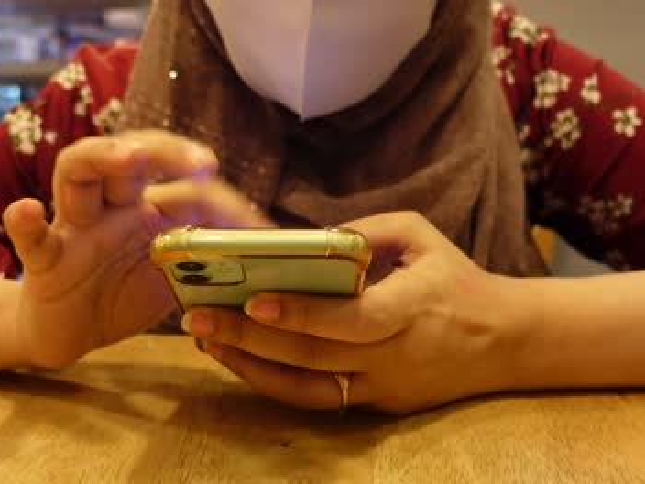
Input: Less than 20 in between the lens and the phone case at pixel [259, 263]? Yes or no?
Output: Yes
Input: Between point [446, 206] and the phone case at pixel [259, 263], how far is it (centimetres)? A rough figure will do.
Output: Roughly 22 cm.
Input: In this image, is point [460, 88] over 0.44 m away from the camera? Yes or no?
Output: Yes
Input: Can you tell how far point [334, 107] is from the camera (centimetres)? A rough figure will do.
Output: I'd say 63 cm.
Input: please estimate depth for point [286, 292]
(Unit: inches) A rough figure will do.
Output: 19 in.
